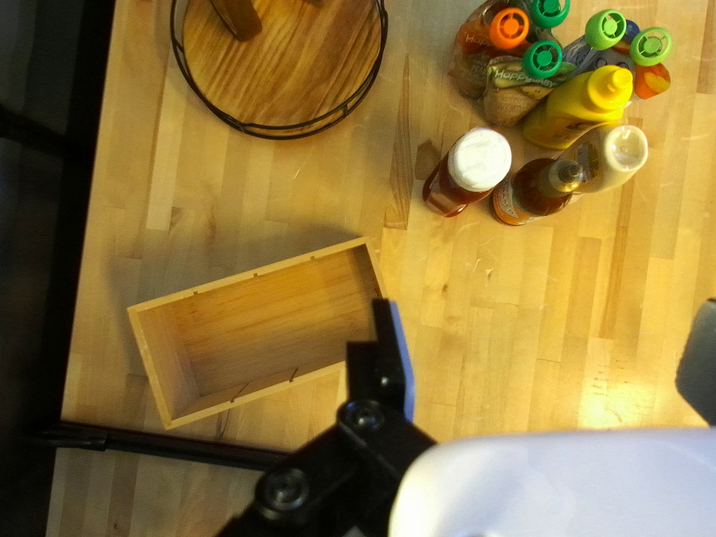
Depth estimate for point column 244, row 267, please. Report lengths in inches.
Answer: 24.3in
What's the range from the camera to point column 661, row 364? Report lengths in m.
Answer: 0.624m
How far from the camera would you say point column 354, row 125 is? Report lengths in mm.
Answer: 622mm
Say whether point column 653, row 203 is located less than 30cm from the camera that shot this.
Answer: No
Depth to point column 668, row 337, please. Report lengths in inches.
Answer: 24.6in
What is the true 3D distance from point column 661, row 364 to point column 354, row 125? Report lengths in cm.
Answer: 45.4cm
